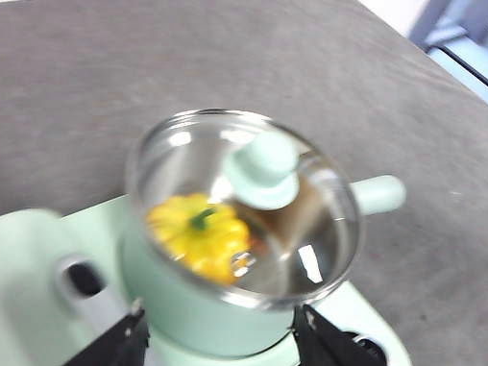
> left shift needed to align gripper with the lid near column 269, row 239?
no
> Give me the side offset to the small mint-green knob near column 260, row 171, measured from the fingertips. (in cm)
It's 2.2 cm to the right.
> How far should the end effector advance along its axis to be level with the small mint-green knob near column 260, row 171 (cm)?
12.9 cm from the fingertips.
